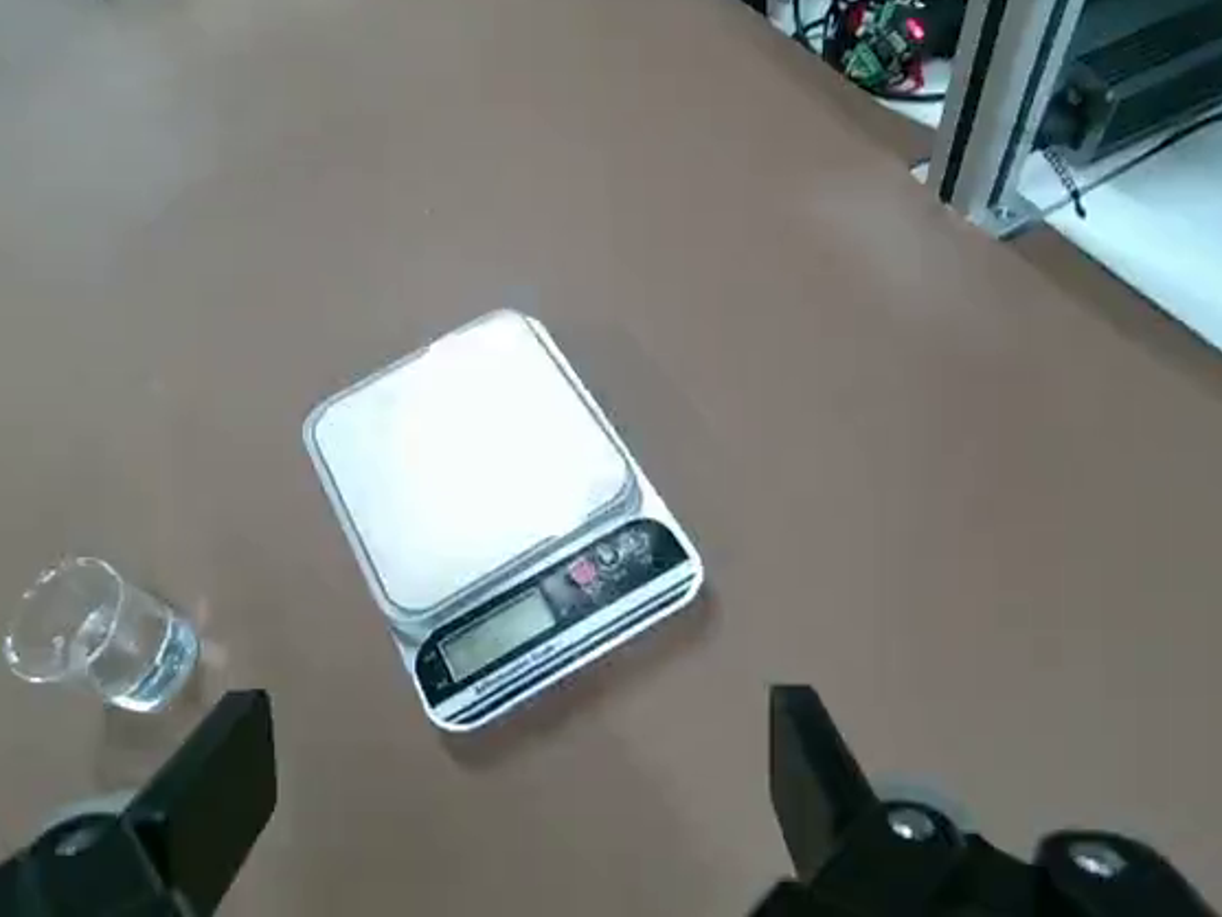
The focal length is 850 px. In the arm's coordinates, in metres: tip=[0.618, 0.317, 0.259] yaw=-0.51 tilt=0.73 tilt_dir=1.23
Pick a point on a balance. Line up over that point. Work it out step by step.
Balance: at (494, 510)
Spot straight below the gripper: (647, 853)
Gap right in the picture ≈ -0.066 m
Gap up in the picture ≈ 0.149 m
Picture right, in the arm's axes = (cos(yaw), sin(yaw)) = (cos(-0.51), sin(-0.51)) = (0.873, -0.488)
Picture up, in the arm's axes = (-sin(yaw), cos(yaw)) = (0.488, 0.873)
Move = gap right × picture right + gap up × picture up = -0.066 × (0.873, -0.488) + 0.149 × (0.488, 0.873) = (0.015, 0.162) m
New position = tip + move = (0.618, 0.317) + (0.015, 0.162) = (0.633, 0.479) m
Length of the move = √(0.015² + 0.162²) = 0.163 m
Lined up before moving (within 0.02 m)? 0.163 ≥ 0.02, so no
